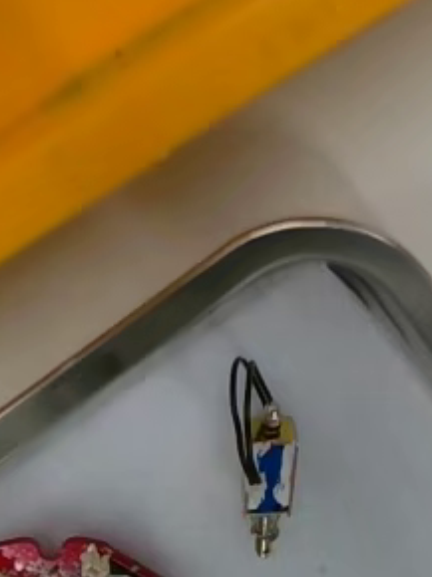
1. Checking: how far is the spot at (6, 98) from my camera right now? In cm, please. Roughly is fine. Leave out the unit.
22
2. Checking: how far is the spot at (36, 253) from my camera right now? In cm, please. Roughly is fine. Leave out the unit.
24
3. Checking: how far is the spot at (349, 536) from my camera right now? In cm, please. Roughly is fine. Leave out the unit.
27
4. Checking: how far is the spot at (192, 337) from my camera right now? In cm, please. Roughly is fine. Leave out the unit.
24
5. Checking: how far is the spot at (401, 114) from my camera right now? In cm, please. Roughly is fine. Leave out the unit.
22
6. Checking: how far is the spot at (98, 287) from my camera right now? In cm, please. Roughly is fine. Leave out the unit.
24
